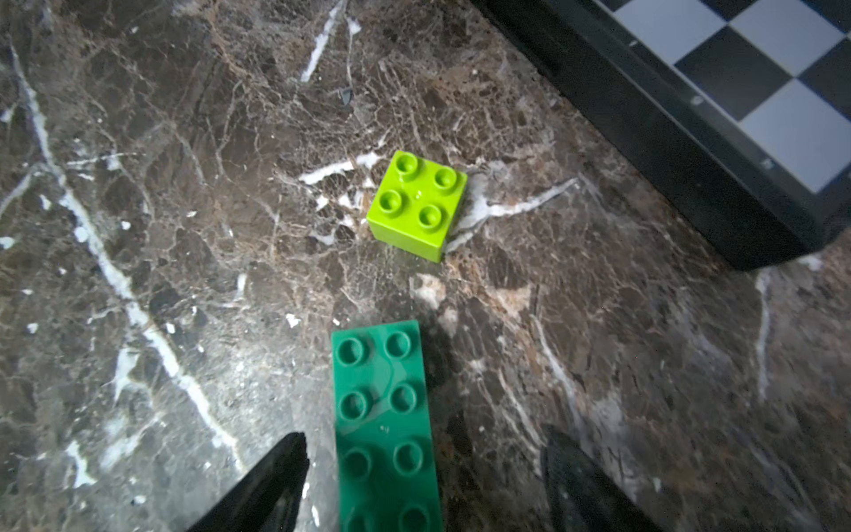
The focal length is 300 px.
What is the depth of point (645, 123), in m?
0.121
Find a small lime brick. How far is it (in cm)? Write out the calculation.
Location: (421, 191)
Edges: (377, 191), (453, 219)
Size in the image = sqrt((453 - 377)**2 + (219 - 191)**2) = 81 px
True size ~ 3.1 cm
Distance = focal length * true size / size in the image = 300 * 3.1 / 81 = 11.5 cm
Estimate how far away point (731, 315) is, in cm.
12.1
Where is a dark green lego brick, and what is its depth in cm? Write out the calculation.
Location: (385, 455)
Edges: (336, 436), (430, 425)
Size in the image = sqrt((430 - 336)**2 + (436 - 425)**2) = 95 px
True size ~ 3.1 cm
Distance = focal length * true size / size in the image = 300 * 3.1 / 95 = 9.8 cm
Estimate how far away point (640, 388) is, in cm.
11.6
